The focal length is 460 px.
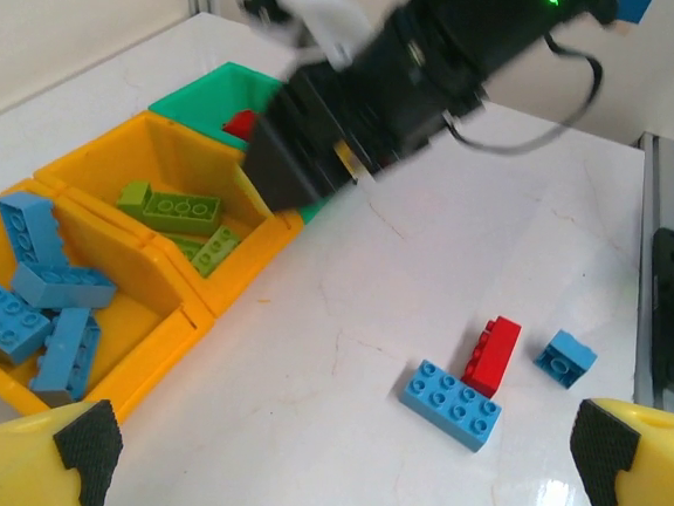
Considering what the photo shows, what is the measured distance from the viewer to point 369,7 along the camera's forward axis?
2.234ft

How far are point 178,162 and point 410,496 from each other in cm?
33.2

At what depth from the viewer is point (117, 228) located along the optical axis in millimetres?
315

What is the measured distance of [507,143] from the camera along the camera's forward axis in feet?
1.89

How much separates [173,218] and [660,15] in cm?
60.2

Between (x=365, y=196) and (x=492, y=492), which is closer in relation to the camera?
(x=492, y=492)

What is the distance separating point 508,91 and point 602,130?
0.14 m

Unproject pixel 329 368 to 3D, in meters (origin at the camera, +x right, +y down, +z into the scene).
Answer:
(-0.006, 0.087, 0.349)

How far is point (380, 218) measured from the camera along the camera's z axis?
465mm

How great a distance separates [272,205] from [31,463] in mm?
208

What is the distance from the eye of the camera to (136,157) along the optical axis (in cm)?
41.2

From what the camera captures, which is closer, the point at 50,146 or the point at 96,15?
the point at 50,146

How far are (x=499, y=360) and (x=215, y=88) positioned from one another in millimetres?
373

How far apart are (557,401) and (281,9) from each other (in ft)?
1.08

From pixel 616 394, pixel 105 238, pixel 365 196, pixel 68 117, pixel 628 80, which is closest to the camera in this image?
pixel 105 238

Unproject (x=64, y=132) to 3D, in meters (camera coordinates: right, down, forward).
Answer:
(-0.304, -0.134, 0.507)

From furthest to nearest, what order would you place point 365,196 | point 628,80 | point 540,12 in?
1. point 628,80
2. point 365,196
3. point 540,12

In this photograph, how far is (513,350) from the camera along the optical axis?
34.0 cm

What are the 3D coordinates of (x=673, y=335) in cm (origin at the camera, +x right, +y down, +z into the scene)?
(28.5, 7.0, 38.7)

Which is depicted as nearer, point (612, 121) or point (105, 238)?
point (105, 238)

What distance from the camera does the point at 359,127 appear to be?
0.747 ft

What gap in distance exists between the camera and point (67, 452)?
3.11 inches

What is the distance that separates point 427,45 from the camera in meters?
0.20
